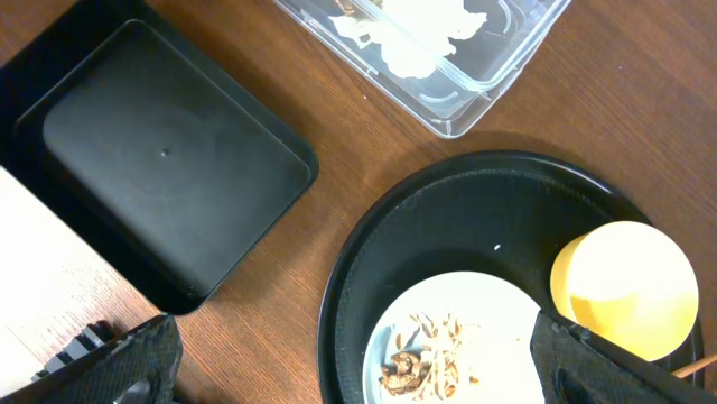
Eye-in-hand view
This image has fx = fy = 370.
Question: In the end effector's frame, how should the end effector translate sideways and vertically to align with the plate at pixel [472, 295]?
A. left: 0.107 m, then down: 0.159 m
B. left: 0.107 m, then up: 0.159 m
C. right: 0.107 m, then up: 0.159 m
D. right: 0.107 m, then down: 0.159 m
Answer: D.

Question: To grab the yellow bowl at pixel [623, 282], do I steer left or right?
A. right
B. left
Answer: A.

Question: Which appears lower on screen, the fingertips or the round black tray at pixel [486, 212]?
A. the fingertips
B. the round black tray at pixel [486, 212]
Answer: A.

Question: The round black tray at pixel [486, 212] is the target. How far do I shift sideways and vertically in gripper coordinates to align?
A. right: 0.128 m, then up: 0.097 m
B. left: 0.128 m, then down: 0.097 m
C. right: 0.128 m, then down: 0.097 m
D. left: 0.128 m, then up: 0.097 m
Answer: C.

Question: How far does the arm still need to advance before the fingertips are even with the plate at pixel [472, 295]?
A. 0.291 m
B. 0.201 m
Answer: B.

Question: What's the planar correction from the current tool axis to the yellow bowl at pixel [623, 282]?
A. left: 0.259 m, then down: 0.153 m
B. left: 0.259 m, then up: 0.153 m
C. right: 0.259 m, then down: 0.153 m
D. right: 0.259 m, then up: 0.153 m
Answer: C.

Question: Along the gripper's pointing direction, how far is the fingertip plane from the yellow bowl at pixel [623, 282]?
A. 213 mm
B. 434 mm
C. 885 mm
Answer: A.

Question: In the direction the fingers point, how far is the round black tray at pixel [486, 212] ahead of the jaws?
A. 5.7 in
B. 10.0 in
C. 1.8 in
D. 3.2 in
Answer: B.

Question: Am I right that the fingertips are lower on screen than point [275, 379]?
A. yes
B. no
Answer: B.

